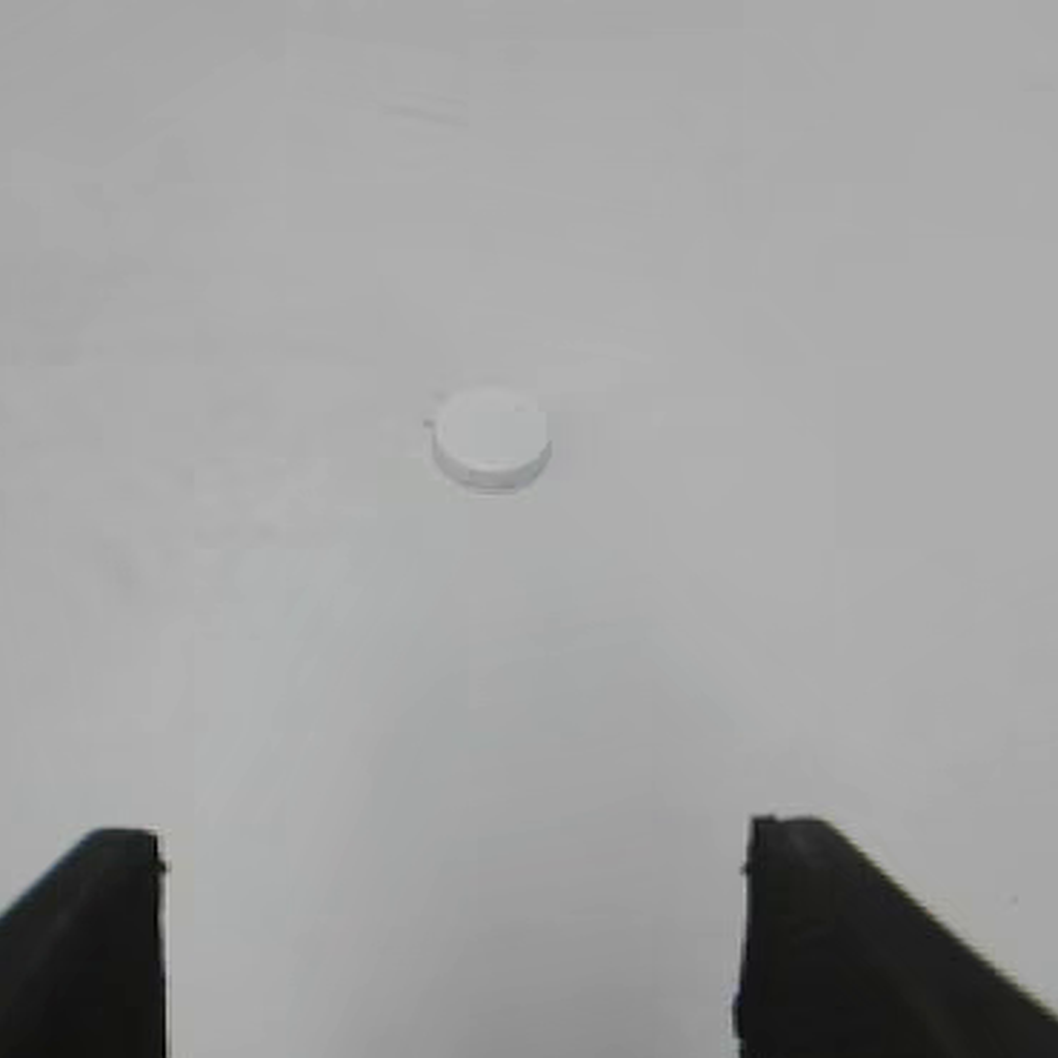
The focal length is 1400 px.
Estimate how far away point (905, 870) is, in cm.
38.9
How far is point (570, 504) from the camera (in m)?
0.460
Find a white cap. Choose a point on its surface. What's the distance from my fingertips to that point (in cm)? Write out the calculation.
Where the fingertips would meet: at (461, 928), depth ≈ 12.1 cm
White cap: at (490, 430), depth ≈ 47.2 cm
Forward = object depth - fingertip depth = 47.2 - 12.1 = 35.1 cm
Right of the fingertips ≈ 0.6 cm
Down from the fingertips ≈ -9.4 cm
Total distance = √(forward² + right² + down²) = √(35.1² + 0.6² + (-9.4)²) = 36.3 cm
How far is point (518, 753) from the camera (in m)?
0.403
